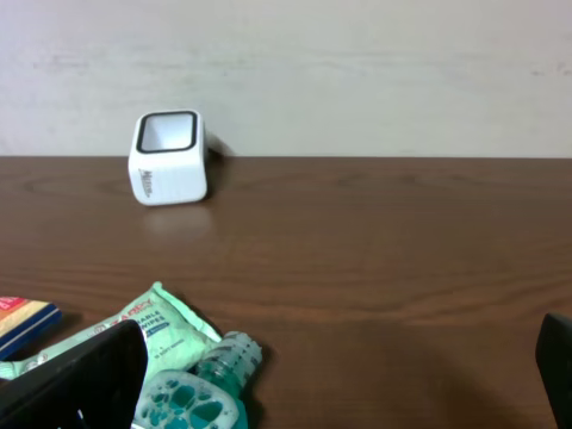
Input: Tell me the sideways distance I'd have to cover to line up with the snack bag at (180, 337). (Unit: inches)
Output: From here, 4.3 inches to the left.
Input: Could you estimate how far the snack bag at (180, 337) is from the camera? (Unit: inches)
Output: Somewhere near 10.7 inches.
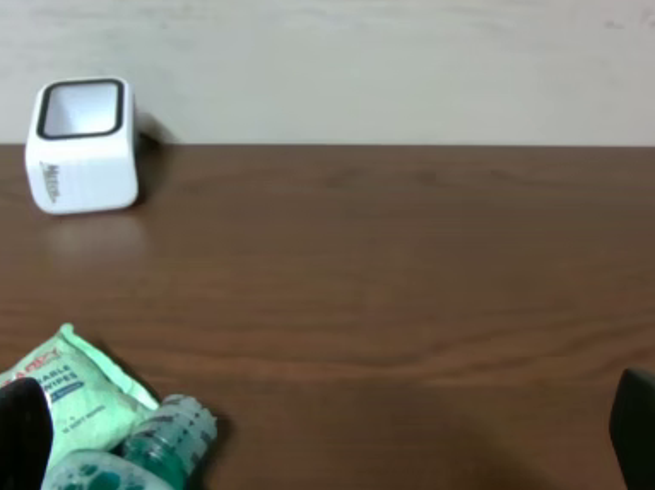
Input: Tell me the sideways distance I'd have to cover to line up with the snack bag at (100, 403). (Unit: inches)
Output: From here, 4.3 inches to the left.
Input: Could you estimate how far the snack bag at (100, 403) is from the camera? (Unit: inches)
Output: Somewhere near 10.7 inches.
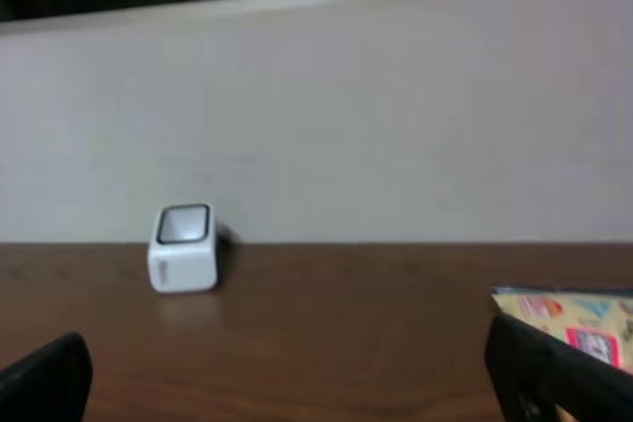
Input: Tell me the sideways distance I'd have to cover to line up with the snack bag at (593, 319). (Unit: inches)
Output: From here, 11.4 inches to the right.
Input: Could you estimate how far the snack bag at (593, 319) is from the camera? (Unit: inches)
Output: Somewhere near 14.1 inches.
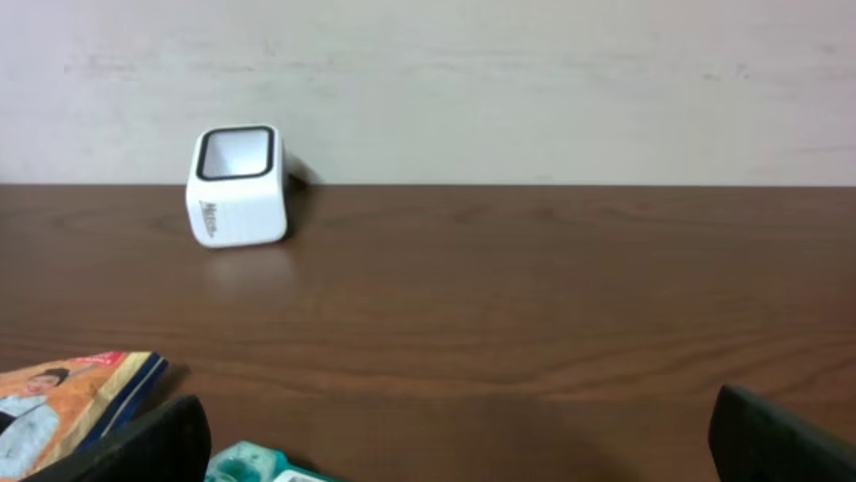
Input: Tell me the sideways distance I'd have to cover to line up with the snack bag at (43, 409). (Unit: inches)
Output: From here, 8.0 inches to the left.
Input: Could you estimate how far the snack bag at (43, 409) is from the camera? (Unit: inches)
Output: Somewhere near 9.6 inches.
